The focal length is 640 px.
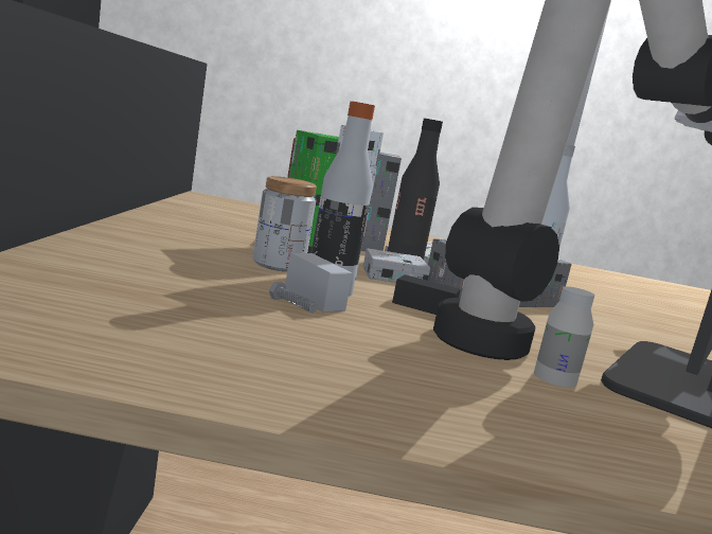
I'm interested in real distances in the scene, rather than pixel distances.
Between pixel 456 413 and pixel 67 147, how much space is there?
60.1cm

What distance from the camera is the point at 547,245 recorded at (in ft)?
2.18

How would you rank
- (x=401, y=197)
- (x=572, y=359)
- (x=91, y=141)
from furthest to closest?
(x=401, y=197)
(x=91, y=141)
(x=572, y=359)

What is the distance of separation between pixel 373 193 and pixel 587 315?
51.5 centimetres

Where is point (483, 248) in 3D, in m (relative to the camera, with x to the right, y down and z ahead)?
(0.131, -0.019, 0.660)

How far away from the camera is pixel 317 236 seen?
0.78 metres

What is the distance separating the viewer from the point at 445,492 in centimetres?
43.3

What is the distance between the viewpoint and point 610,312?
0.98 metres

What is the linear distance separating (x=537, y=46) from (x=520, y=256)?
0.21 meters

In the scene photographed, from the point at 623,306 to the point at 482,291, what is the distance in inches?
18.33

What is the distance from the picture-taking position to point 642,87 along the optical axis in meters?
0.81

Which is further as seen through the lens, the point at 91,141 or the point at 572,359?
the point at 91,141

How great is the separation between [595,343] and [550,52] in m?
0.36

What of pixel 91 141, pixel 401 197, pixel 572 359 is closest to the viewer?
pixel 572 359

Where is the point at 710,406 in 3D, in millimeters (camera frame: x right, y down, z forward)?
(338, 133, 617)

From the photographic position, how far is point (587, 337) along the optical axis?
24.29 inches

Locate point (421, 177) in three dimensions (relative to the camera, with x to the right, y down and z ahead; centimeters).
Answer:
(9.8, -13.5, 97.4)

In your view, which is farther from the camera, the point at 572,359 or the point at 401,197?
the point at 401,197

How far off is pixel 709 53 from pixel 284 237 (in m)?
0.55

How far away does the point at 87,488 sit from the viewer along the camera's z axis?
3.641 ft

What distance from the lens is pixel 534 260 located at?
65.6 centimetres

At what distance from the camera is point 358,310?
2.440 feet
